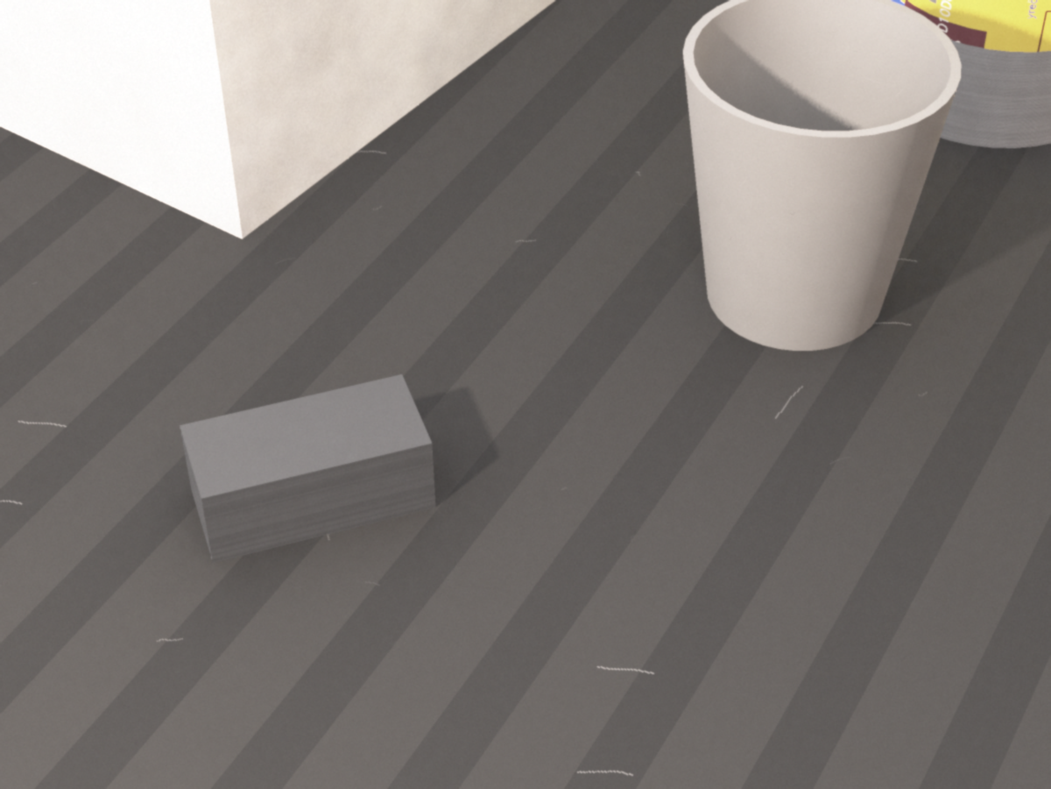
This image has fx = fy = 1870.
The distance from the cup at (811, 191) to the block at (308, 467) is 16.3 centimetres.
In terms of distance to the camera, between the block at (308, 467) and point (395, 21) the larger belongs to point (395, 21).
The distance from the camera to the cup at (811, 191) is 53.7 centimetres.
